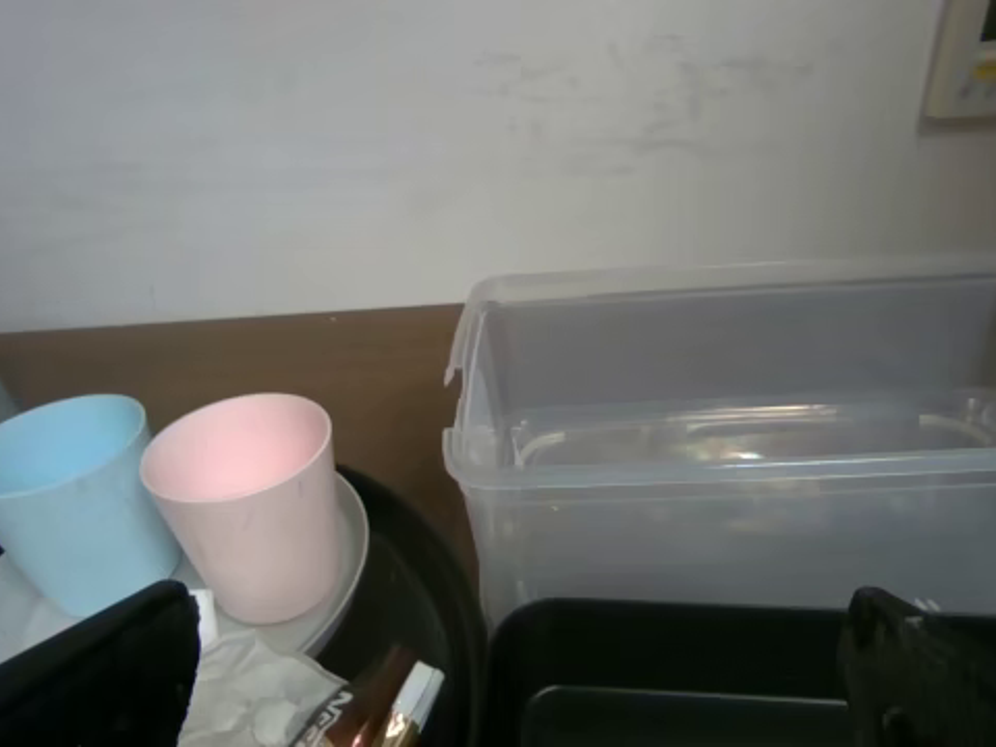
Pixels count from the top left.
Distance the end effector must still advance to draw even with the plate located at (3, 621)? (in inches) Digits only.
6.4
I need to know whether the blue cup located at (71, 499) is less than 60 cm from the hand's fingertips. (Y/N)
Y
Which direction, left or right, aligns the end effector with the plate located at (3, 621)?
left
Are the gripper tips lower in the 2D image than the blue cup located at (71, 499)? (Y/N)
Y
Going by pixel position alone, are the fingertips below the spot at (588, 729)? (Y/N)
N
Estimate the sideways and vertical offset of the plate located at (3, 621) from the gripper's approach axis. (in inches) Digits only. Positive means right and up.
[-9.5, -6.5]
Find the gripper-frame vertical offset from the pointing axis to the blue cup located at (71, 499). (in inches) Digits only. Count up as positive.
-3.5
